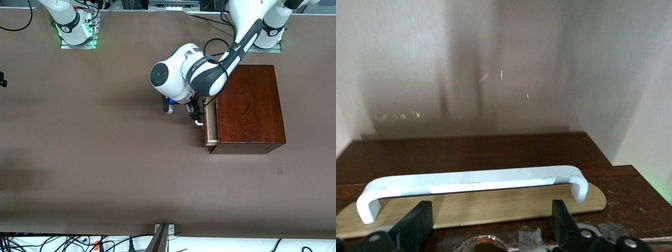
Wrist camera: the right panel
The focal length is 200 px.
Measured from the camera, pixel [353, 92] is 0.24 metres away.
Of the white handle at [473, 183] and pixel [434, 83], the more distant from the viewpoint is pixel [434, 83].
The 3D distance between the white handle at [473, 183] and pixel [614, 13] comes to 0.25 metres.
Checking pixel [406, 182] against pixel [614, 13], the one with less depth is pixel [406, 182].
The distance from pixel [351, 44] to pixel [406, 182] is 0.17 metres.
Of pixel [351, 44] and pixel [448, 138], the one in front from the camera's view is pixel [351, 44].
The distance from the camera to pixel [450, 64] is 0.24 metres.
